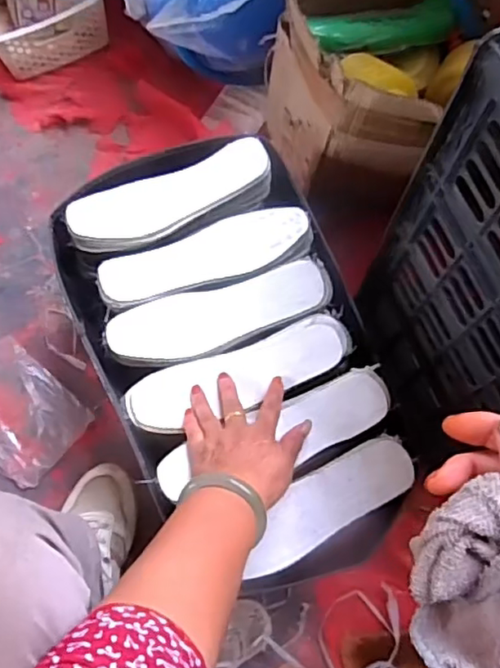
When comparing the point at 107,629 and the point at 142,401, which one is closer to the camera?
the point at 107,629

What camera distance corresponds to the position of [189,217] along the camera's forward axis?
0.673 m

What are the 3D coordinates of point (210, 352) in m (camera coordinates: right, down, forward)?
(-0.041, 0.020, 0.624)

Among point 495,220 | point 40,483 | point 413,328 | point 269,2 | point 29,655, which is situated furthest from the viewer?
point 269,2

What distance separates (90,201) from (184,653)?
493mm

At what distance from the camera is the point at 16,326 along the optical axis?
31.79 inches

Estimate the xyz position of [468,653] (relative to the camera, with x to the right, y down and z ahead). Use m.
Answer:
(0.103, 0.150, 0.267)

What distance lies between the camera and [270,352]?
62.3 cm

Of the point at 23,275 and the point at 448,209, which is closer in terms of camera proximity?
the point at 448,209

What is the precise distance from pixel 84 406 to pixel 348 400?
368mm

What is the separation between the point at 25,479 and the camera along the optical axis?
0.751m

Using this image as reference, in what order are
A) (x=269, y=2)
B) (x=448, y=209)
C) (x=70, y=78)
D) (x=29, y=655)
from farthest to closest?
(x=70, y=78), (x=269, y=2), (x=448, y=209), (x=29, y=655)

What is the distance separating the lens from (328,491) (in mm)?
574

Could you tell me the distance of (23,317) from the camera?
0.813m

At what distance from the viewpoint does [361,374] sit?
598 mm

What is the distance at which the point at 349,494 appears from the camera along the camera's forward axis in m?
0.571

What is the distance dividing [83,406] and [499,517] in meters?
0.624

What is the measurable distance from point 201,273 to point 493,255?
0.991ft

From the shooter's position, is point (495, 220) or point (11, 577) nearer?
point (11, 577)

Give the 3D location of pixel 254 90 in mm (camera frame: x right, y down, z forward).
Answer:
(7, -381, 979)

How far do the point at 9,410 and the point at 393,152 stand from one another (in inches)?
22.58

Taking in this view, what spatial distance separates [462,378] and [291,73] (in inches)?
16.60

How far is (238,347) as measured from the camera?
62.8 cm
